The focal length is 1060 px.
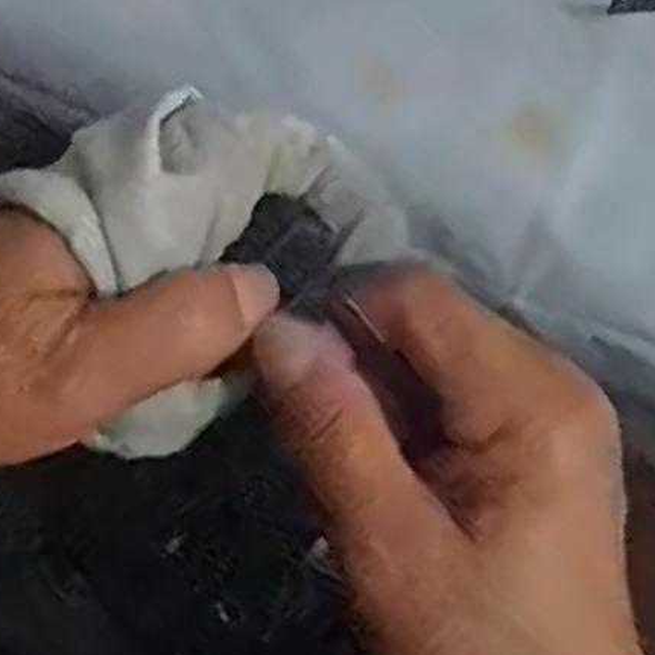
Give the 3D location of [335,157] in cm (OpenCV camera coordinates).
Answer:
(0.1, -4.0, 25.0)

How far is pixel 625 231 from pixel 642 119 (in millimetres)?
36

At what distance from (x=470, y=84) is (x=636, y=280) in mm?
76

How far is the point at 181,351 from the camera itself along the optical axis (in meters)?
0.225

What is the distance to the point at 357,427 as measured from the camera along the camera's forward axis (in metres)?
0.230

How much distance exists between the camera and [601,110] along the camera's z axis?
32.6 centimetres

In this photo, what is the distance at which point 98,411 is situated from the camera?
0.225 m

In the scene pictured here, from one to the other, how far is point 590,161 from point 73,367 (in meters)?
0.177

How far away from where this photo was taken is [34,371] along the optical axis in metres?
0.215

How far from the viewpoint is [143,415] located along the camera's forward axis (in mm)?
248

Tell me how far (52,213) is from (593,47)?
19.0cm

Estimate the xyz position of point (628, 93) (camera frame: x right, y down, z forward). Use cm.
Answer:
(9.0, -7.1, 32.8)

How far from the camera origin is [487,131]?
1.055ft

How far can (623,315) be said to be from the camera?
0.323 metres

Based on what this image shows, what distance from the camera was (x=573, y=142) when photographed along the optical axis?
0.323m

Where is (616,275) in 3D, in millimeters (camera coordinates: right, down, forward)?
(84, -15, 320)
